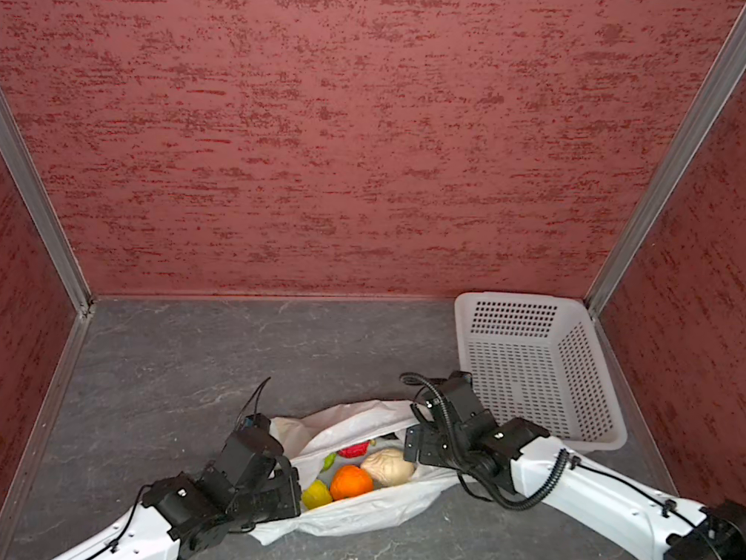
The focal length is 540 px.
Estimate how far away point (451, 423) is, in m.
0.679
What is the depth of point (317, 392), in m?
1.087
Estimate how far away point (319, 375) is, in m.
1.107
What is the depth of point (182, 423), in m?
1.031
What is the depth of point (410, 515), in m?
0.877
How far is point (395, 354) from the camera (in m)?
1.149
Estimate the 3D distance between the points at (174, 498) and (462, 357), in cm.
62.7
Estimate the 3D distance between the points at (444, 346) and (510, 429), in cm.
53.3
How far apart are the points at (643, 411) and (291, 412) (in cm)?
72.9
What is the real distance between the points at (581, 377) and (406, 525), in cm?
46.0
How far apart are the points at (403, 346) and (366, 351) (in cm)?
8.3
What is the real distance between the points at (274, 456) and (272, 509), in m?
0.113
